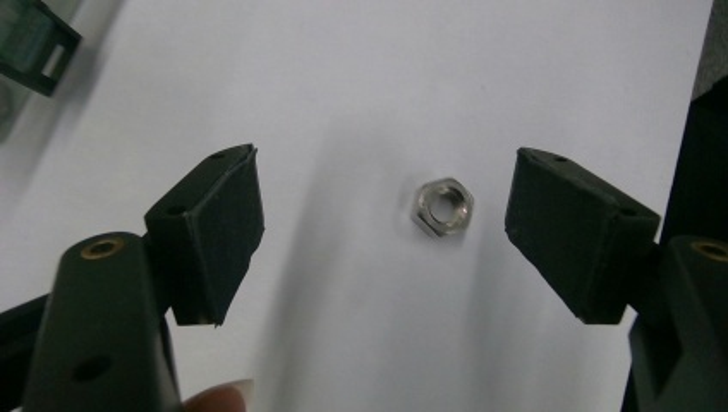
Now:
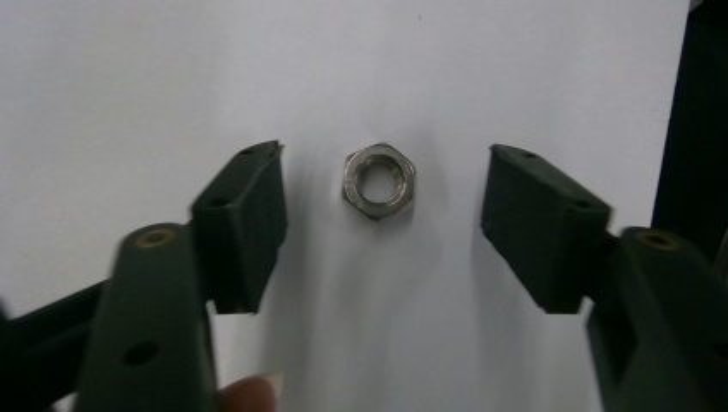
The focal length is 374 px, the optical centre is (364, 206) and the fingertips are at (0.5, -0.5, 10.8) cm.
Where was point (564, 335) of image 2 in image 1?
[604, 346]
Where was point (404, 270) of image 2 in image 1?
[456, 278]
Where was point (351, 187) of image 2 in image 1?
[425, 208]
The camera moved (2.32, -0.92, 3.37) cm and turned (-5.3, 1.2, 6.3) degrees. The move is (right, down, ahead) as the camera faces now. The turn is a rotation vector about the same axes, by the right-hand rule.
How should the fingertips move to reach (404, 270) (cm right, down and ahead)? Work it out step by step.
Same point in image 1: (456, 278)
Lens distortion: small
With the camera's turn undone = (456, 278) rotated by (5.3, -1.2, -6.3) degrees = (452, 233)
Parallax in x = 452 − 404 = 48 px
Pixels from centre = 452 − 364 = 88 px
Depth = (focal length × move right − pixels from centre × move ahead) / parallax = (374 × 2.32 − 88 × 3.37) / 48 = (867.68 − 296.56) / 48 = 571.12 / 48 = 11.9 cm
Right of the camera = (x − centre x) × depth / focal length = (404 − 364) × 11.9 / 374 = 1.3 cm
Down from the camera = (y − centre y) × depth / focal length = (270 − 206) × 11.9 / 374 = 2.0 cm
Offset = (right, down, depth) − fingertips = (1.3, 2.0, 11.9) − (0.5, -0.5, 10.8) = (0.8, 2.5, 1.1) cm
Would closing now pinch that exact spot? no
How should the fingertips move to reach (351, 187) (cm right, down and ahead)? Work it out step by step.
Same point in image 1: (425, 208)
Lens distortion: small
With the camera's turn undone = (425, 208) rotated by (5.3, -1.2, -6.3) degrees = (415, 167)
Parallax in x = 415 − 351 = 64 px
Pixels from centre = 415 − 364 = 51 px
Depth = (focal length × move right − pixels from centre × move ahead) / parallax = (374 × 2.32 − 51 × 3.37) / 64 = (867.68 − 171.87) / 64 = 695.81 / 64 = 10.9 cm
Right of the camera = (x − centre x) × depth / focal length = (351 − 364) × 10.9 / 374 = -0.4 cm
Down from the camera = (y − centre y) × depth / focal length = (187 − 206) × 10.9 / 374 = -0.6 cm
Offset = (right, down, depth) − fingertips = (-0.4, -0.6, 10.9) − (0.5, -0.5, 10.8) = (-0.9, -0.1, 0.1) cm
Would closing now pinch that exact spot? yes
